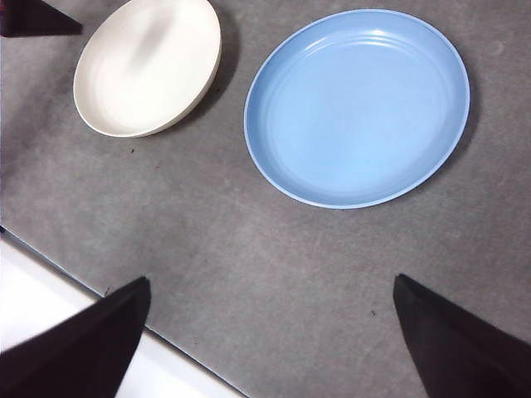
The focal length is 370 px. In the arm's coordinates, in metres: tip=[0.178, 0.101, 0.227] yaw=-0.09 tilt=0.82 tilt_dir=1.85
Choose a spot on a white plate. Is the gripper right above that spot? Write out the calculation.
White plate: at (148, 64)
Spot straight below the gripper: (363, 325)
Error right in the image ≈ -0.234 m
Error up in the image ≈ 0.307 m
Image right, in the arm's axes = (cos(yaw), sin(yaw)) = (cos(-0.09), sin(-0.09)) = (0.996, -0.090)
Image up, in the arm's axes = (-sin(yaw), cos(yaw)) = (0.090, 0.996)
Move = error right * image right + error up * image up = -0.234 * (0.996, -0.090) + 0.307 * (0.090, 0.996) = (-0.205, 0.327) m
New position = tip + move = (0.178, 0.101) + (-0.205, 0.327) = (-0.027, 0.428) m
Length of the move = sqrt((-0.205)^2 + 0.327^2) = 0.386 m
Lined up (within 0.02 m)? 0.386 >= 0.02, so no
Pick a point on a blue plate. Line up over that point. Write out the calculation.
Blue plate: at (357, 105)
Spot straight below the gripper: (363, 325)
Error right in the image ≈ 0.011 m
Error up in the image ≈ 0.200 m
Image right, in the arm's axes = (cos(yaw), sin(yaw)) = (cos(-0.09), sin(-0.09)) = (0.996, -0.090)
Image up, in the arm's axes = (-sin(yaw), cos(yaw)) = (0.090, 0.996)
Move = error right * image right + error up * image up = 0.011 * (0.996, -0.090) + 0.200 * (0.090, 0.996) = (0.029, 0.198) m
New position = tip + move = (0.178, 0.101) + (0.029, 0.198) = (0.207, 0.299) m
Length of the move = sqrt(0.029^2 + 0.198^2) = 0.200 m
Lined up already (within 0.02 m)? 0.200 >= 0.02, so no
